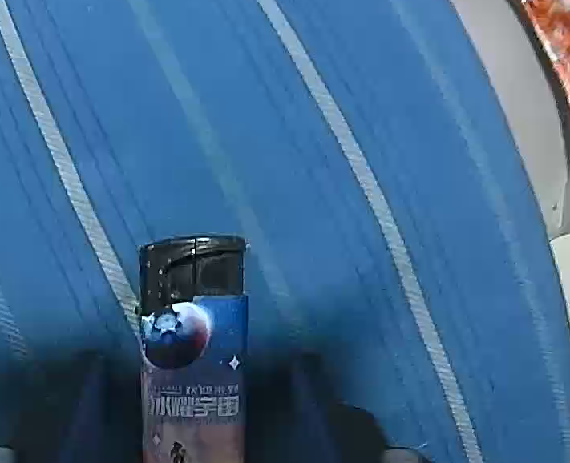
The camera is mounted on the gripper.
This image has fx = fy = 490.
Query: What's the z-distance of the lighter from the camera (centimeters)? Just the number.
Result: 11
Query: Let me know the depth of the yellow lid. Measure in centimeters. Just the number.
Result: Not in this picture.
